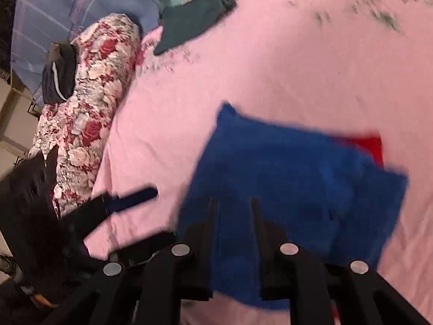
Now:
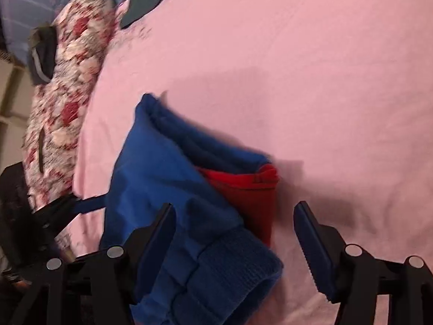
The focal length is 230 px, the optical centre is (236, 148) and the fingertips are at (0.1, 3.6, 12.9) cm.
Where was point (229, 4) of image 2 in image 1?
[295, 38]
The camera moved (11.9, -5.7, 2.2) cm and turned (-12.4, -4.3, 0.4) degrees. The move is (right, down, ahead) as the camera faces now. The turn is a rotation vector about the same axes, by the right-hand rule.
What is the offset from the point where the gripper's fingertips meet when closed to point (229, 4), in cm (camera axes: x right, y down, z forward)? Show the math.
Match in image 1: (295, 38)
Lens distortion: too large to triangulate
Depth ≈ 24.0 cm
Right of the camera ≈ -0.8 cm
Down from the camera ≈ -17.4 cm
From the fingertips = (right, down, depth) − fingertips = (-0.8, -17.4, 24.0) − (0.1, 3.6, 12.9) = (-0.9, -21.0, 11.1) cm
If I closed now, would that point be between the fingertips? no
